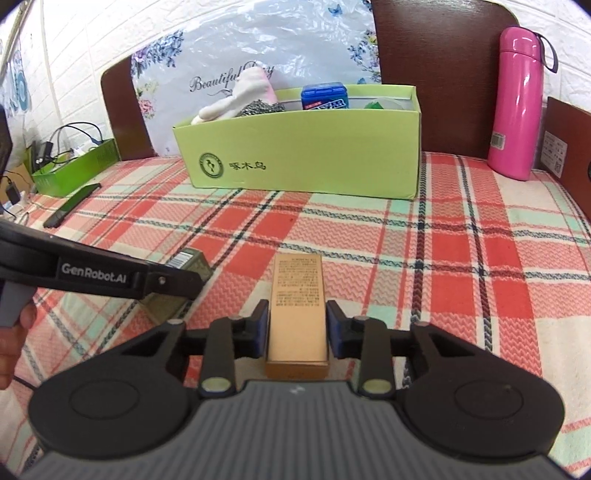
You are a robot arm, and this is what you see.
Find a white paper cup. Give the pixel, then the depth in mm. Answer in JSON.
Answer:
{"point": null, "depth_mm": null}
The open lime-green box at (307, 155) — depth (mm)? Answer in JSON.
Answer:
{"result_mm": 258}
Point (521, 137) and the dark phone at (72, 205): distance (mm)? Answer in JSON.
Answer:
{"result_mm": 719}
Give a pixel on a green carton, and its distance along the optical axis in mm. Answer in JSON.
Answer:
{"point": [192, 260], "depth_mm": 188}
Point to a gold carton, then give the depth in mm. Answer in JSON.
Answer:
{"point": [297, 281], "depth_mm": 147}
